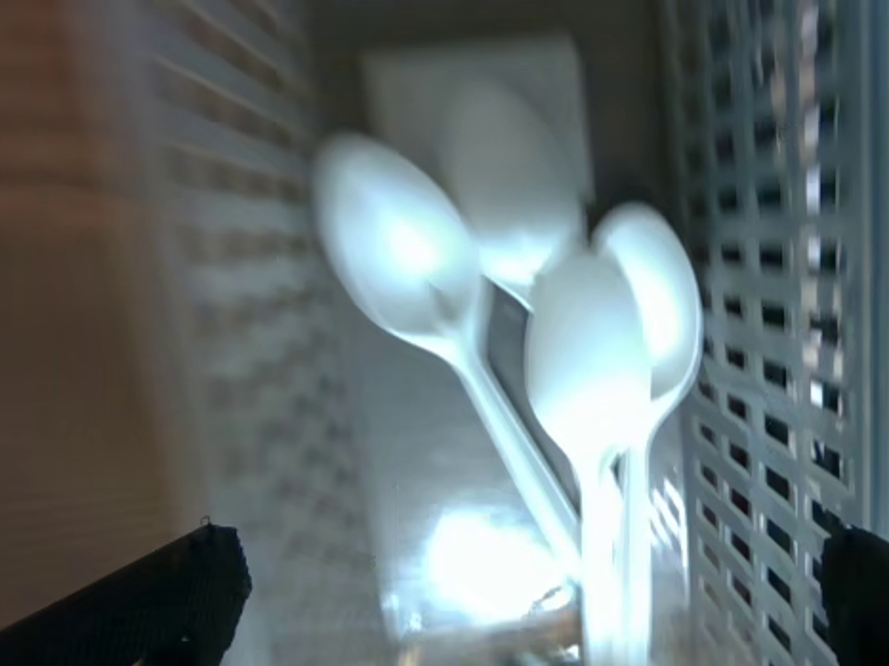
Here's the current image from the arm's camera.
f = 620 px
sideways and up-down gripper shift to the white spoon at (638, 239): right 32 millimetres, then up 22 millimetres
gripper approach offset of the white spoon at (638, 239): 98 millimetres
